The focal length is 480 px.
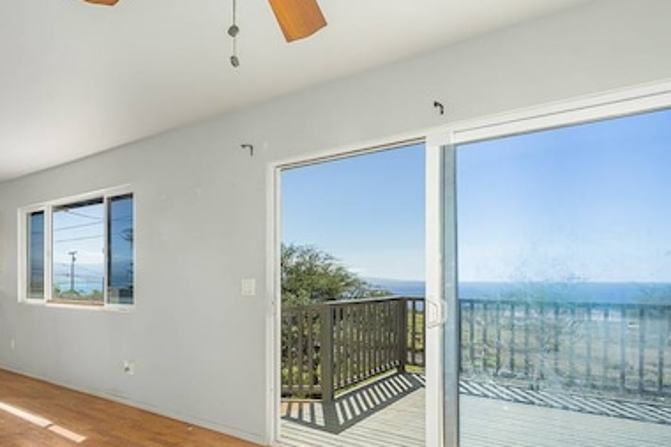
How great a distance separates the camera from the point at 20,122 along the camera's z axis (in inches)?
145

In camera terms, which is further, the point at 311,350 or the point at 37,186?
the point at 37,186

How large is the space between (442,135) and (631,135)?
845 millimetres

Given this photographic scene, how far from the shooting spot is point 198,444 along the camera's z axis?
3168 millimetres

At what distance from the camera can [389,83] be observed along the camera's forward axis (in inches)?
119

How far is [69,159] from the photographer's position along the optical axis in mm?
4864

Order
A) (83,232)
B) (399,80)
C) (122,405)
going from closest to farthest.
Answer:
(399,80) < (122,405) < (83,232)

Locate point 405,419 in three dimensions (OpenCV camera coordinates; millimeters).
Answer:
(556, 1614, 3854)

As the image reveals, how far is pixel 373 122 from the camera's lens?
305 centimetres

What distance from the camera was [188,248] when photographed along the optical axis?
12.7 ft

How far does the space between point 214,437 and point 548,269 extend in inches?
98.7

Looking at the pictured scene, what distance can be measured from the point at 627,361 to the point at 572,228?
663 millimetres

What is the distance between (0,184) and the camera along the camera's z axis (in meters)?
5.78

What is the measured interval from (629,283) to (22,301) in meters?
6.04

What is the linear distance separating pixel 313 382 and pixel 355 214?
5.82ft

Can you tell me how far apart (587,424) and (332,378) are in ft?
7.95

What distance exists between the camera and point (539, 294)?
8.45 feet

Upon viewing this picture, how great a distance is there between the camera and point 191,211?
3870 mm

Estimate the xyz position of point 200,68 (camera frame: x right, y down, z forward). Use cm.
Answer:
(-83, -92, 294)

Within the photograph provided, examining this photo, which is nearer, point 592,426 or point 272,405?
point 592,426

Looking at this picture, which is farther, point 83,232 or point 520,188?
point 83,232

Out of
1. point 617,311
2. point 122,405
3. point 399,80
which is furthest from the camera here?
point 122,405

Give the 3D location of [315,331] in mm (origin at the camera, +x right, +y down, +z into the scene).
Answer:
(-210, 1034, 4467)
